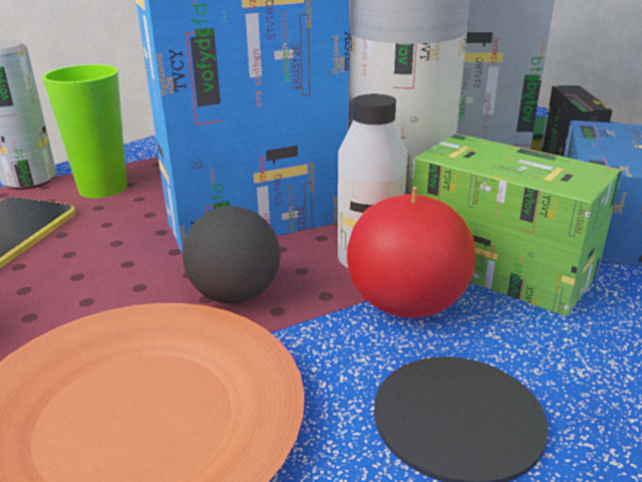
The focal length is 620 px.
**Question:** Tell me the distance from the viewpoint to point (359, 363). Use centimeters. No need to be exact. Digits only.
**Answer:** 38

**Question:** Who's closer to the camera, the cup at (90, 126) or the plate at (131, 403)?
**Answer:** plate

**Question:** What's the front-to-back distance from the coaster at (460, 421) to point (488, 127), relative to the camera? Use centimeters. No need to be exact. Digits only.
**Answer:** 24

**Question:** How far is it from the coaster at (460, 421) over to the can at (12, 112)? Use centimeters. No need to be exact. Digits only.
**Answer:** 48

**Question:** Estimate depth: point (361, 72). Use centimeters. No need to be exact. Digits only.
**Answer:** 47

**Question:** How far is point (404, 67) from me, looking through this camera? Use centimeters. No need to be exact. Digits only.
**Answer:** 45

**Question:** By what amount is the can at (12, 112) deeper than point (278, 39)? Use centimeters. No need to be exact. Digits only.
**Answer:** 12

